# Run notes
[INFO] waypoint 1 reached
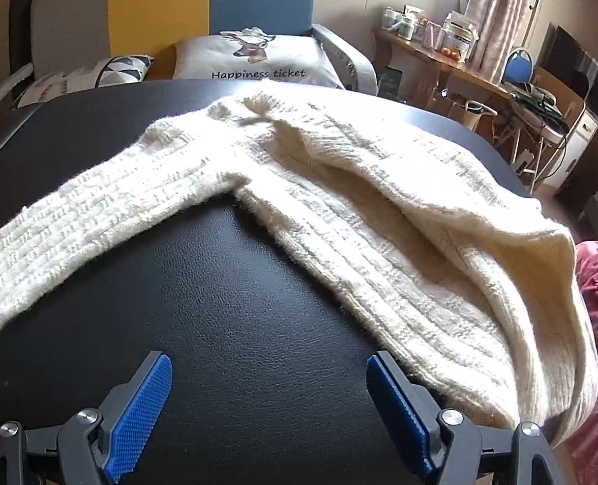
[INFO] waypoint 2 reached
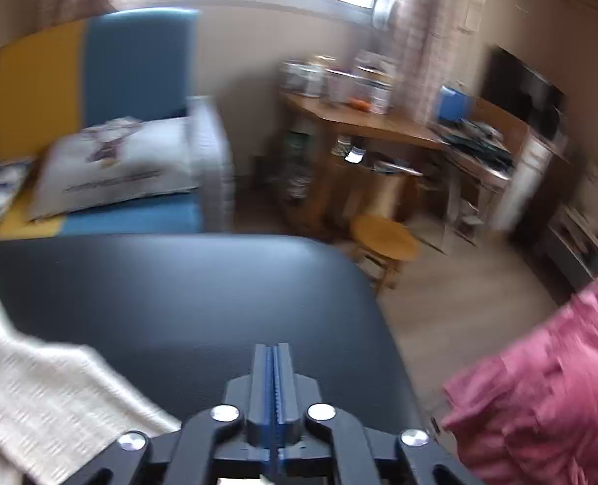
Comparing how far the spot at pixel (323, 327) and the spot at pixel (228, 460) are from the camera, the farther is the spot at pixel (323, 327).
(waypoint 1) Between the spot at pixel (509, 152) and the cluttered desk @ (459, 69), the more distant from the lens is the spot at pixel (509, 152).
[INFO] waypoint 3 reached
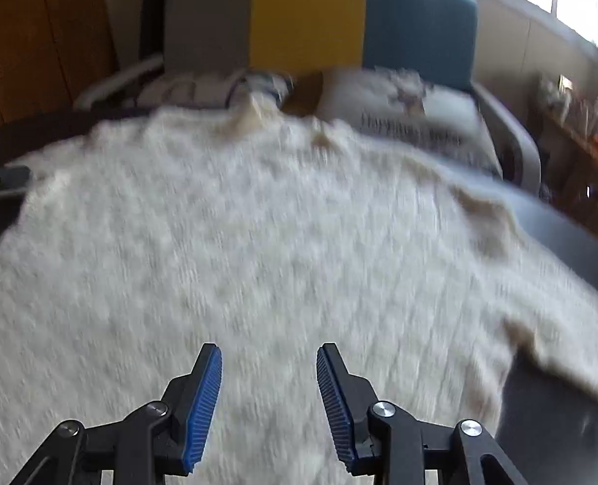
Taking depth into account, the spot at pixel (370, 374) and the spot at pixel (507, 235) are 19.8 cm apart.
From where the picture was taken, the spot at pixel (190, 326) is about 16.1 cm away.
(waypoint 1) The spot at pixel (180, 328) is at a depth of 17.4 cm.
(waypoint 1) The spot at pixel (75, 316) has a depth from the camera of 16.2 cm.
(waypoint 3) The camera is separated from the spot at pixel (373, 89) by 73.9 cm.
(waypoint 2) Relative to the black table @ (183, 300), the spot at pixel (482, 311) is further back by 86.7 cm.
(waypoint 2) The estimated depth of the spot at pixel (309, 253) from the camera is 39.3 cm.
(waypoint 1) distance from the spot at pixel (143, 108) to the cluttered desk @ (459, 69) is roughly 106.8 cm
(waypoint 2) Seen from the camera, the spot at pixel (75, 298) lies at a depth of 26.3 cm.
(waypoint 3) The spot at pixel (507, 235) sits 23.7 cm from the camera.
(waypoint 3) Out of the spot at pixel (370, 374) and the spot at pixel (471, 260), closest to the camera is the spot at pixel (370, 374).
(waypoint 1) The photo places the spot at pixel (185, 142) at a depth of 27.7 cm.
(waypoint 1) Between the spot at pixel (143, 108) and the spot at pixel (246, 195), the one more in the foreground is the spot at pixel (246, 195).
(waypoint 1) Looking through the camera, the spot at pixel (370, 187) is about 26.3 cm away.
